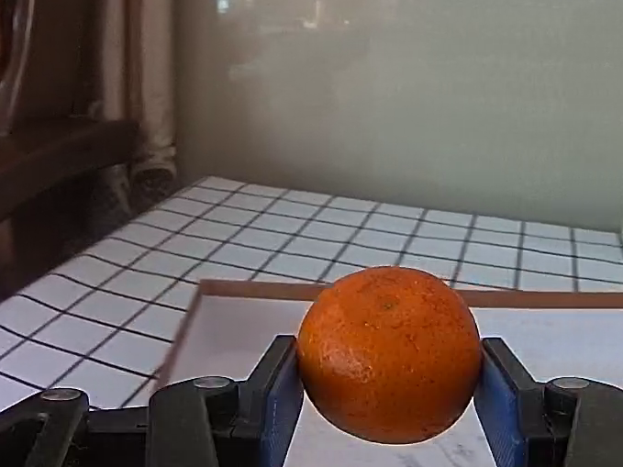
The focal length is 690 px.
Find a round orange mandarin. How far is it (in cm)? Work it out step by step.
Location: (387, 354)
Opposite edges: (297, 355), (482, 355)
Apparent size = 482 − 297 = 185 px
Actual size ≈ 3.6 cm
Depth = focal length × actual size / apparent size = 690 × 3.6 / 185 = 13.4 cm
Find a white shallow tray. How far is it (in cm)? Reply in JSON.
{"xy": [621, 334], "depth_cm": 41.0}
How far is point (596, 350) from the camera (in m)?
0.411
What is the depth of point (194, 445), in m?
0.082
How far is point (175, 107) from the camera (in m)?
0.766
